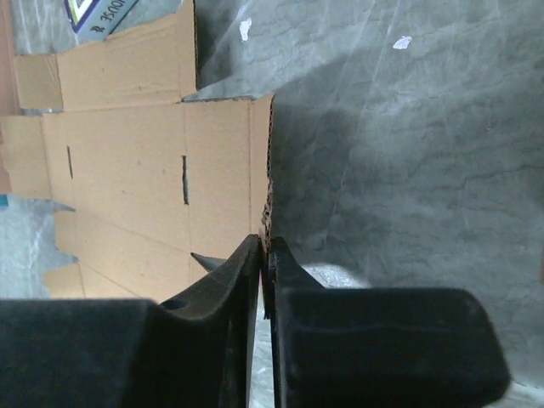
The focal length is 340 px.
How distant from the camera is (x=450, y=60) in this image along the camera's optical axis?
10.7 cm

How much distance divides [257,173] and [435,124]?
0.08 metres

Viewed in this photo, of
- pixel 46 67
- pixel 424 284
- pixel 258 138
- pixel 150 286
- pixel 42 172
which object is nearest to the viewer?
pixel 424 284

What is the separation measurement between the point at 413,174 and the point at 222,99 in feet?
0.34

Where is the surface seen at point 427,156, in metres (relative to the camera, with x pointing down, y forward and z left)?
(-0.016, 0.116, -0.052)

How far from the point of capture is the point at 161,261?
0.771 feet

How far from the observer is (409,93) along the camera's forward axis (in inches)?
4.59

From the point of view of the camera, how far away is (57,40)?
0.933 feet

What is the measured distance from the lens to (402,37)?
115 mm

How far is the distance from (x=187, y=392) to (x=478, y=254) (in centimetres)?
10.3

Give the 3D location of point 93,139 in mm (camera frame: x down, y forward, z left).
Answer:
(-51, 271, 152)

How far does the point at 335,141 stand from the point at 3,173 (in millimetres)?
404

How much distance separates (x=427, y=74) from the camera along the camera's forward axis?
0.11 metres

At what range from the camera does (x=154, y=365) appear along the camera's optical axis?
0.123 feet

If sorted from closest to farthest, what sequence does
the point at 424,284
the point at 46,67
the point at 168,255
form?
the point at 424,284, the point at 168,255, the point at 46,67

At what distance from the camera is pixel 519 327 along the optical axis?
10.7 centimetres

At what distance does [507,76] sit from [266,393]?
189mm

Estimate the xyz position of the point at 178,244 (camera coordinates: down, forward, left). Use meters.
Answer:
(0.028, 0.218, 0.065)

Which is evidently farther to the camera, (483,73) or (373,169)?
(373,169)

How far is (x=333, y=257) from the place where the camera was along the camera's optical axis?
5.79 inches

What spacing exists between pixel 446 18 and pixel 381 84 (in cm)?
2.8

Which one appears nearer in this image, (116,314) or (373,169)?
(116,314)
